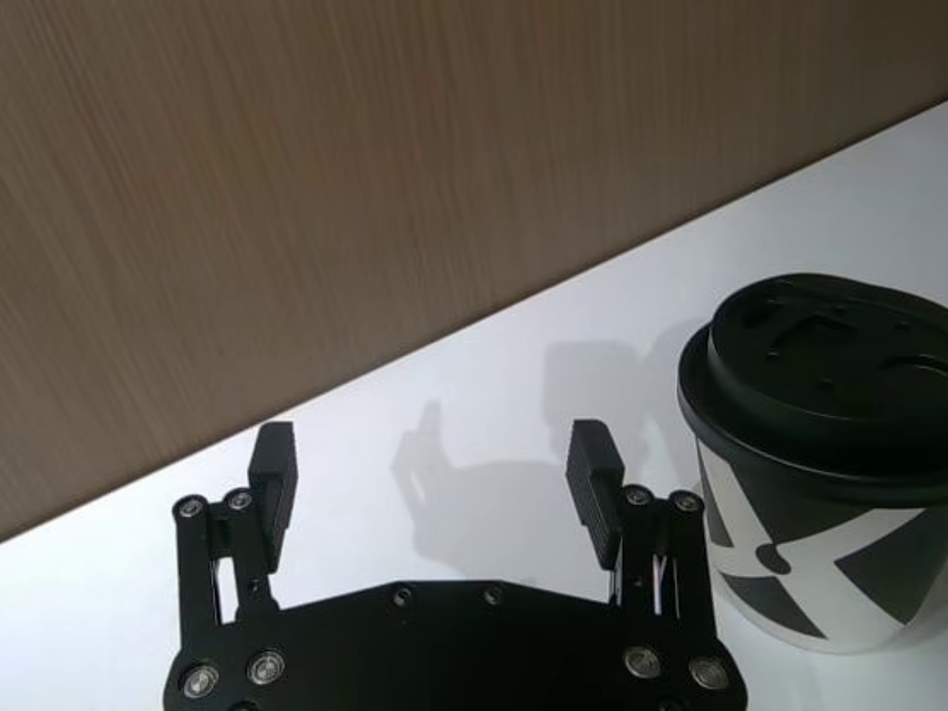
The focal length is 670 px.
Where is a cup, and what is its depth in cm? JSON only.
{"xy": [820, 471], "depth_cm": 17.0}
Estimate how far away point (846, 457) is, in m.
0.17
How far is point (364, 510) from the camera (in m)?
0.32
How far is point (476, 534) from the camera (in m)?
0.30
